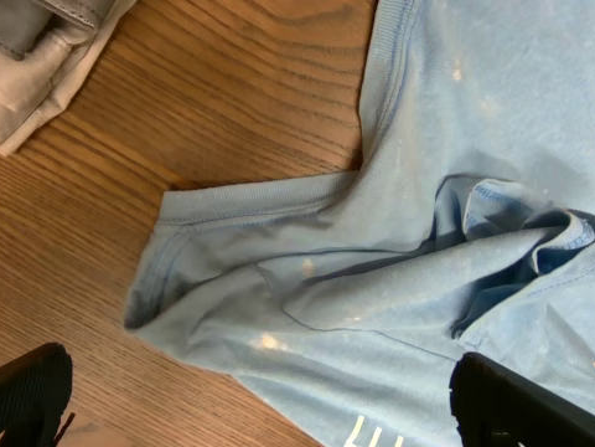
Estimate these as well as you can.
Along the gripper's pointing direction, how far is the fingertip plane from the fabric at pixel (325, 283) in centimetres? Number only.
11.3
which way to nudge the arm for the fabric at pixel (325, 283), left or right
right
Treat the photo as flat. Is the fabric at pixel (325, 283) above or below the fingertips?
above
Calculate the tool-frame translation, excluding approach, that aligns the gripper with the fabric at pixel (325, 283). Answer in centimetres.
right 3.4, down 5.4
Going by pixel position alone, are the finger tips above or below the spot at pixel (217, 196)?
below
